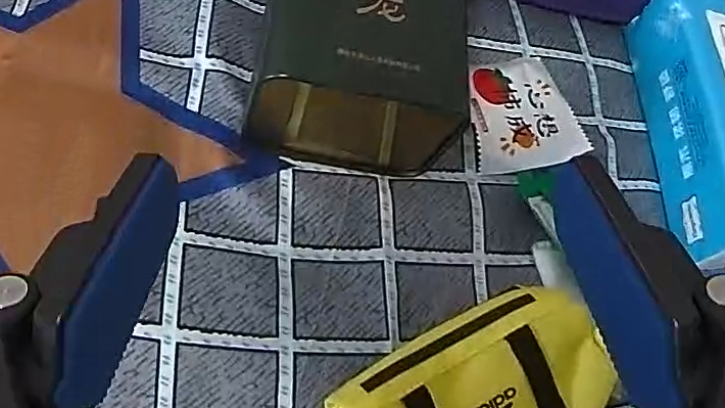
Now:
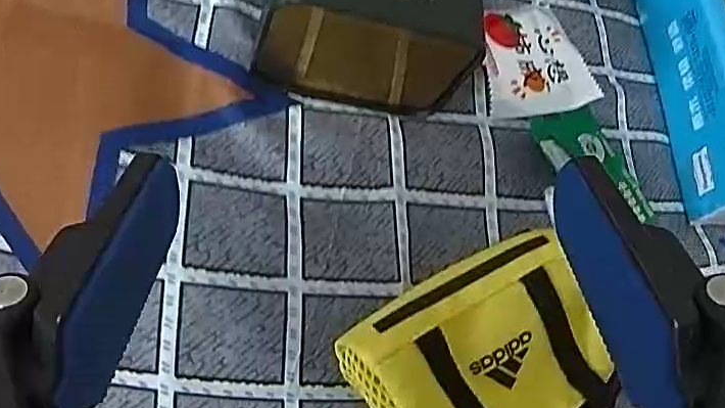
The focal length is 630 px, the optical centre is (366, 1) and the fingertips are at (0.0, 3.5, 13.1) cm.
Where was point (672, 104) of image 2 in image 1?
[663, 152]
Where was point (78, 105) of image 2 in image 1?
[74, 171]
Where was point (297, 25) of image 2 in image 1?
[285, 96]
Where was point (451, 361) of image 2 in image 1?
out of view
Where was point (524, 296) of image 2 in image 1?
[509, 353]
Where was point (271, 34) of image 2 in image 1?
[260, 102]
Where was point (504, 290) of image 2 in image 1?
[490, 348]
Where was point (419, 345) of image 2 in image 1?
[405, 402]
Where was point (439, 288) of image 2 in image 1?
[426, 347]
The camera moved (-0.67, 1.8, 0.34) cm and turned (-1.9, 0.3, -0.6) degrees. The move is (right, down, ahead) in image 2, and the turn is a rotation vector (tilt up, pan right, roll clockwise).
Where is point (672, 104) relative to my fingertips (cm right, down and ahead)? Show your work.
Same point in image 1: (663, 152)
Lens distortion: too large to triangulate
Estimated depth ≈ 31.2 cm
Right of the camera ≈ 16.7 cm
Down from the camera ≈ 5.6 cm
From the fingertips = (right, down, depth) - fingertips = (16.7, 5.6, 31.2) - (0.0, 3.5, 13.1) = (16.7, 2.1, 18.1) cm
Between the fingers? no
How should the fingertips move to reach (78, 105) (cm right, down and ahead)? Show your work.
Same point in image 1: (74, 171)
Lens distortion: too large to triangulate
Estimated depth ≈ 21.8 cm
Right of the camera ≈ -10.9 cm
Down from the camera ≈ 3.9 cm
From the fingertips = (right, down, depth) - fingertips = (-10.9, 3.9, 21.8) - (0.0, 3.5, 13.1) = (-10.9, 0.4, 8.7) cm
Between the fingers? no
